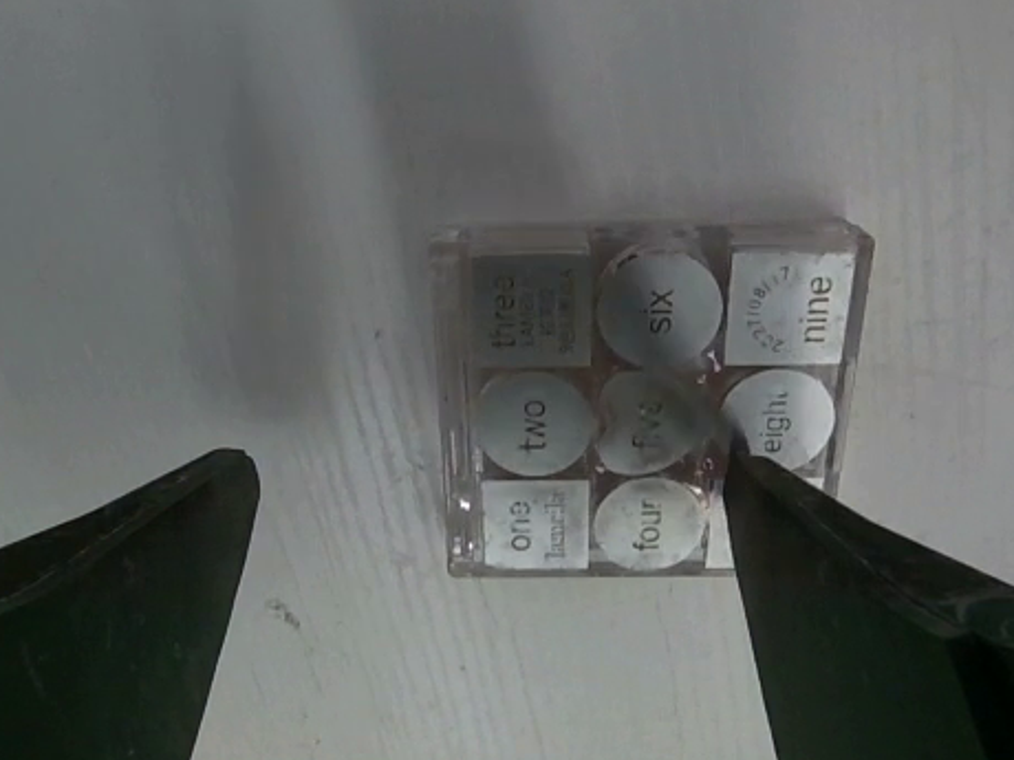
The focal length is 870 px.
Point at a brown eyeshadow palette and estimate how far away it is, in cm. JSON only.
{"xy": [609, 353], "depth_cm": 14.2}
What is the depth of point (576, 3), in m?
0.131
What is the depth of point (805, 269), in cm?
13.7
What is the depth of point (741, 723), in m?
0.190
